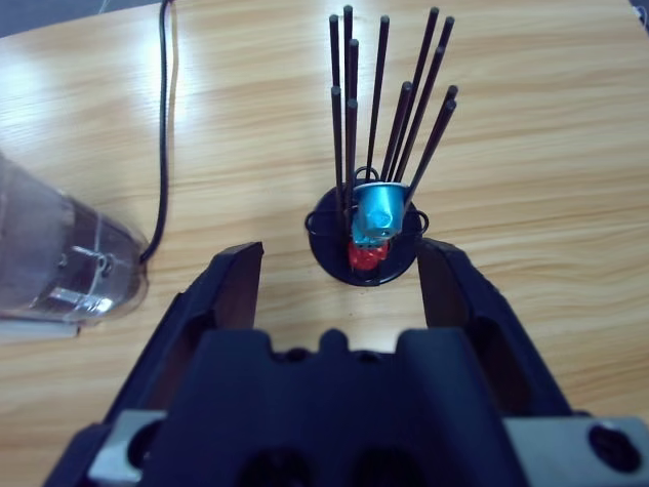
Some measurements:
Let me know the depth of the spot at pixel (303,140).
A: 547 millimeters
B: 339 millimeters
B
Which is at a greater distance from the camera, the spot at pixel (604,38) or the black capsule holder at pixel (330,247)?
A: the black capsule holder at pixel (330,247)
B: the spot at pixel (604,38)
B
What distance separates the blue capsule at pixel (377,207) from the camera?
A: 372 millimeters
B: 78 millimeters
C: 812 millimeters
D: 171 millimeters
D
